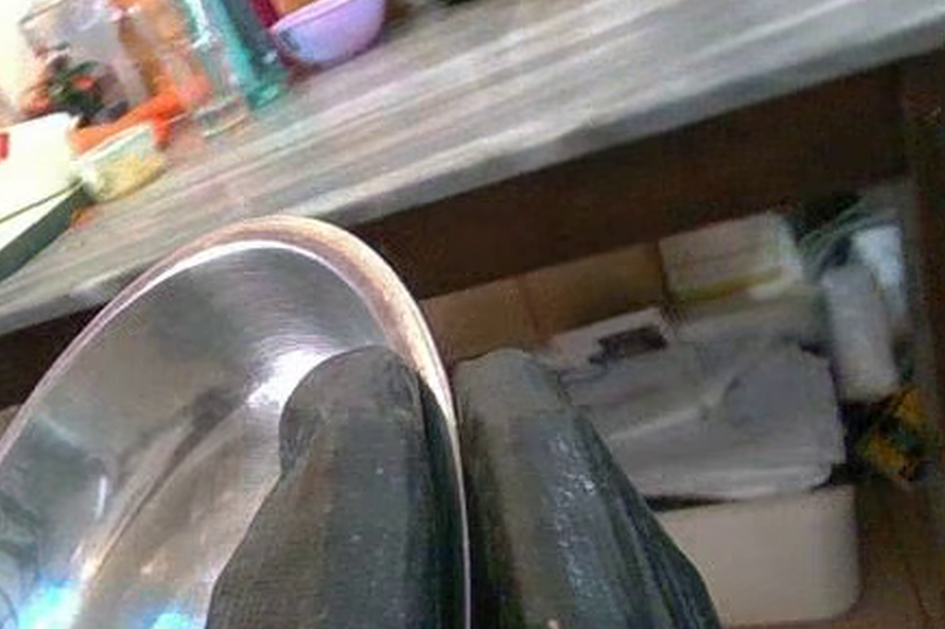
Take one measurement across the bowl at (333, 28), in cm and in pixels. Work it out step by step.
Physical size ~ 12.0 cm
Edges: (286, 52), (383, 4)
Apparent size = sqrt((383 - 286)**2 + (52 - 4)**2) = 108 px
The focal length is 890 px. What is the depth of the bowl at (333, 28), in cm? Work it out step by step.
Distance = focal length * physical size / apparent size = 890 * 12.0 / 108 = 98.9 cm
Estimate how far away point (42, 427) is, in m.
0.188
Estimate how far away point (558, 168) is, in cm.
50.7
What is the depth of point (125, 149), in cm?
84.2
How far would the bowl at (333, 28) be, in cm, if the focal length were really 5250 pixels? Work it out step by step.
Distance = focal length * physical size / apparent size = 5250 * 12.0 / 108 = 583.3 cm
